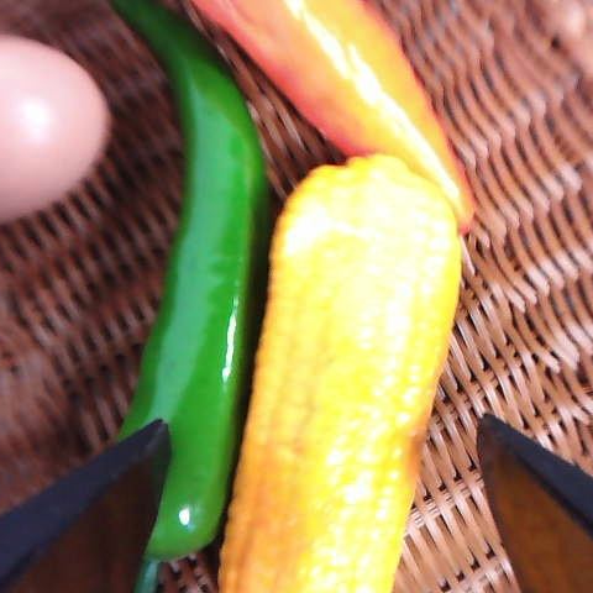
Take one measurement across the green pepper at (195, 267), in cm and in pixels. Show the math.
True span ≈ 14.0 cm
Endpoints: (192, 26), (199, 549)
Span in pixels = √((199 − 192)² + (549 − 26)²) = 523 px
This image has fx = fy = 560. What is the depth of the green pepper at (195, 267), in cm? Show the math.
Distance = focal length × true span ÷ span in pixels = 560 × 14.0 ÷ 523 = 15.0 cm
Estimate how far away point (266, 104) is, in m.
0.183
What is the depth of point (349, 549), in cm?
12.3
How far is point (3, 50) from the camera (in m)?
0.140
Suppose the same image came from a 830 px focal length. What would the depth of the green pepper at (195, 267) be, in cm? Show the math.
Distance = focal length × true span ÷ span in pixels = 830 × 14.0 ÷ 523 = 22.2 cm
